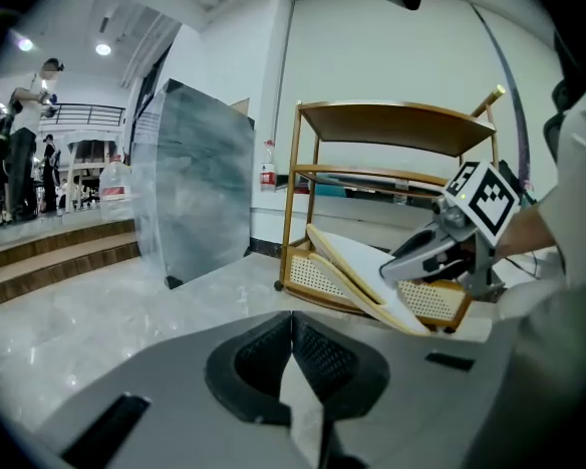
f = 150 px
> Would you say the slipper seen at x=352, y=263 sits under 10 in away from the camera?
Yes
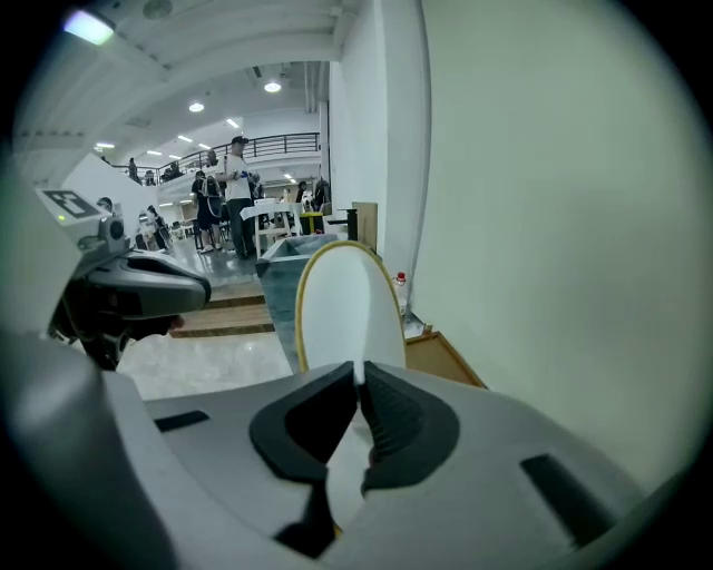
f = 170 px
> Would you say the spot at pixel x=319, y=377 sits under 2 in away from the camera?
No
